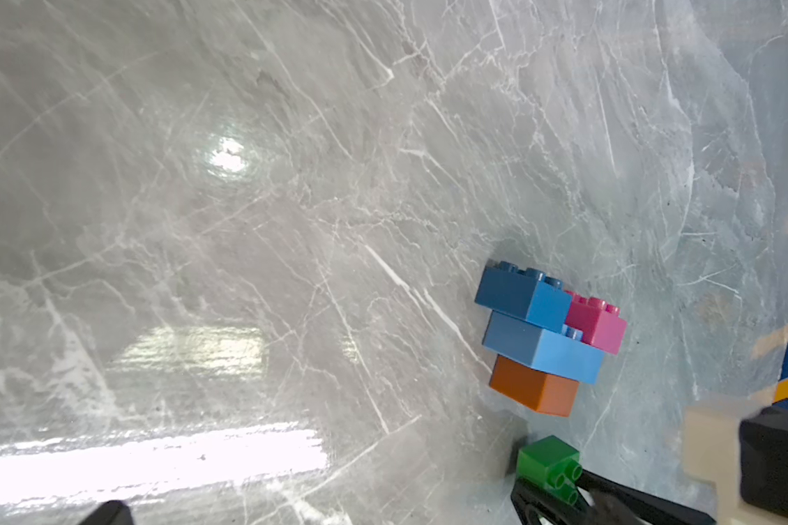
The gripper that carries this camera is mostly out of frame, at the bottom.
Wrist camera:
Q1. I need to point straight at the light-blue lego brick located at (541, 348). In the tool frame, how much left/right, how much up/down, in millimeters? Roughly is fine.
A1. right: 87 mm, down: 51 mm

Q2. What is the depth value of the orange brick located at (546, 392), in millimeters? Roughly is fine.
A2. 238 mm

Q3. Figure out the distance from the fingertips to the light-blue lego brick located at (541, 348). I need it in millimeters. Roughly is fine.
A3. 159 mm

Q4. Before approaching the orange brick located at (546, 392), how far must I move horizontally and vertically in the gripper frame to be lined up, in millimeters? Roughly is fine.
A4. right: 94 mm, down: 76 mm

